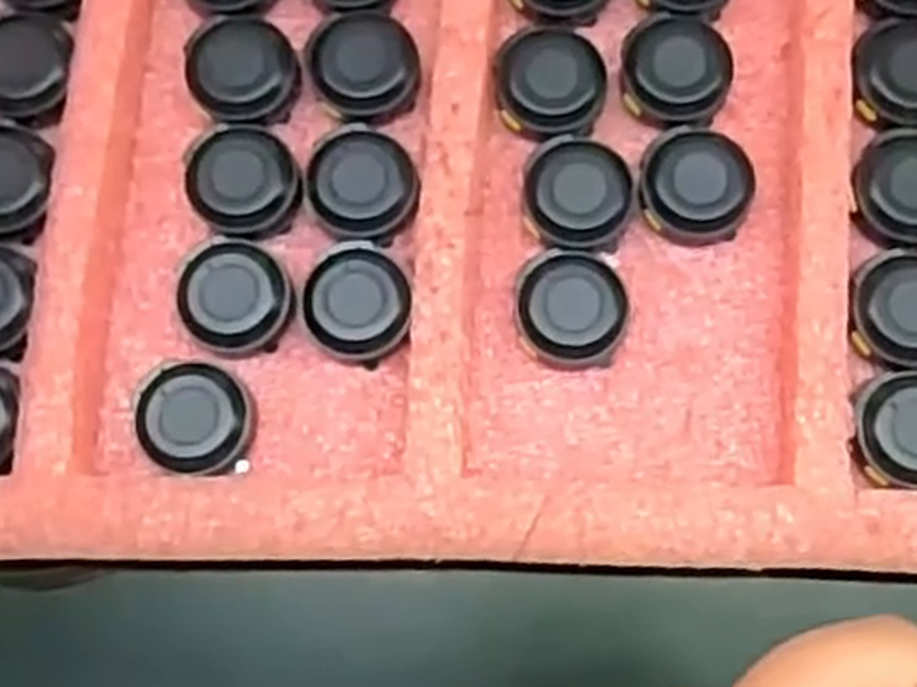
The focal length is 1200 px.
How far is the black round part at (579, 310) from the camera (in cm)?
31.4
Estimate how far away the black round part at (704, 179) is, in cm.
31.6
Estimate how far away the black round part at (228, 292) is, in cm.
31.3
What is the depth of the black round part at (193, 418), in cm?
30.7
